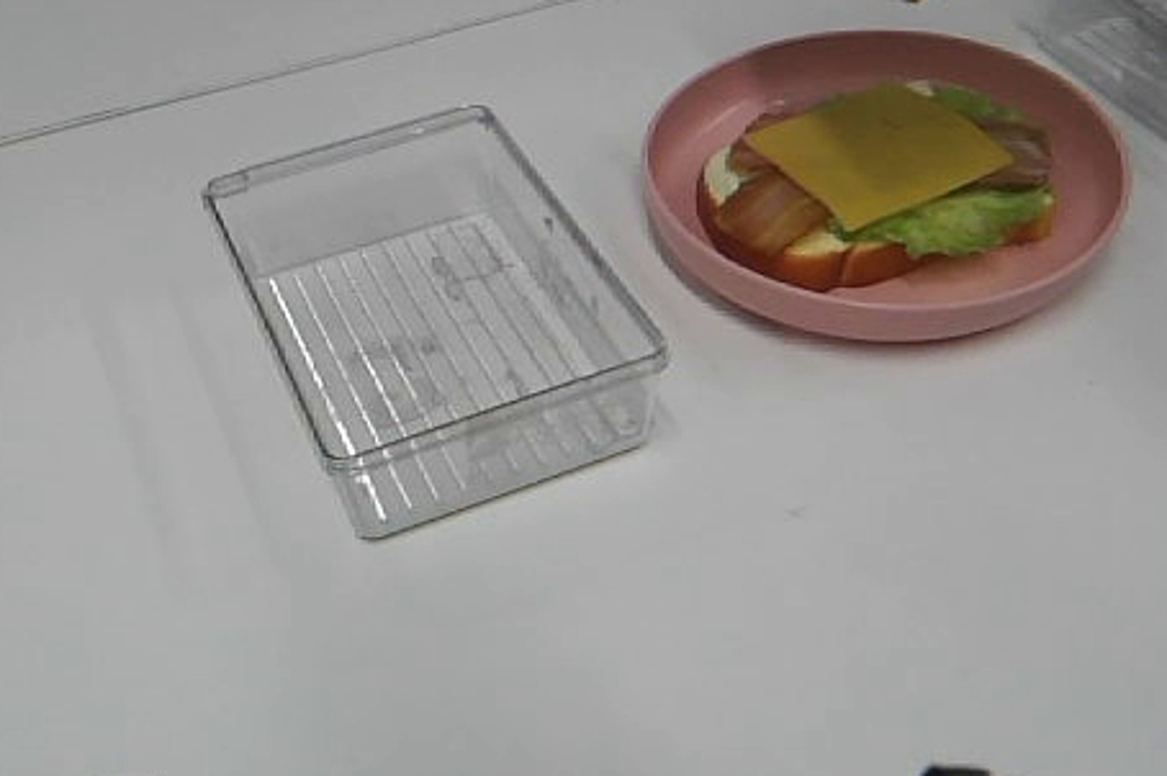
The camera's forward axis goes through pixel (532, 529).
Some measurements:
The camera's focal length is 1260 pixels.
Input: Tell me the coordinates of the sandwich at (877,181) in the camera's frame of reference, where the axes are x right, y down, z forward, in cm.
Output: 14.7, -14.8, 54.2
